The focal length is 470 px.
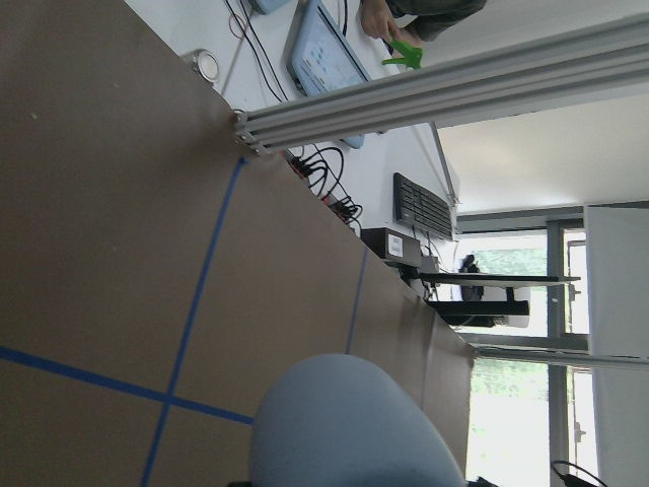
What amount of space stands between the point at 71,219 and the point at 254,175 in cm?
32.3

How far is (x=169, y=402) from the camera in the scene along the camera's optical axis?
0.618 m

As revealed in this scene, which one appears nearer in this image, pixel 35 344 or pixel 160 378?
pixel 35 344

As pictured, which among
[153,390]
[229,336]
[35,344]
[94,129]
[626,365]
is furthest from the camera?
[626,365]

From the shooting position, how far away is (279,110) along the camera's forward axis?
25.86 inches

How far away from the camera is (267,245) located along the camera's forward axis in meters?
0.802

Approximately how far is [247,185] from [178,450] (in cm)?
40.0

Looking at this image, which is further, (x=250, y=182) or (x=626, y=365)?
(x=626, y=365)

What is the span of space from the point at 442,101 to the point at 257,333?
0.464 metres

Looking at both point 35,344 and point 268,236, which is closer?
point 35,344

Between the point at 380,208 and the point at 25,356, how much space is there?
985 millimetres

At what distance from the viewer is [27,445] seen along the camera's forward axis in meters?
0.464

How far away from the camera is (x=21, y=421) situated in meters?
0.458

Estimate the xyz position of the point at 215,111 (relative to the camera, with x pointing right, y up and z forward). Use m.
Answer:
(-0.159, 0.196, 0.687)

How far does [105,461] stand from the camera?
0.539 meters

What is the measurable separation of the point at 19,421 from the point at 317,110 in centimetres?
48.0

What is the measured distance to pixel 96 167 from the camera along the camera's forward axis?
0.524 meters

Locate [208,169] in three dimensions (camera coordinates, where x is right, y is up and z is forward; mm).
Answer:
(-167, 109, 678)

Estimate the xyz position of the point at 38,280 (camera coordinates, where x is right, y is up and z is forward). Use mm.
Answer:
(-287, -35, 471)

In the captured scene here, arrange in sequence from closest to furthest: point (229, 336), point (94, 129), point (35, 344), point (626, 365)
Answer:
point (35, 344), point (94, 129), point (229, 336), point (626, 365)

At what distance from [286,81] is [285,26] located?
103mm

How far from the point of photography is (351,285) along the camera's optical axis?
103.9 centimetres

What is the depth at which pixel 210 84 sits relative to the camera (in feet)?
2.239
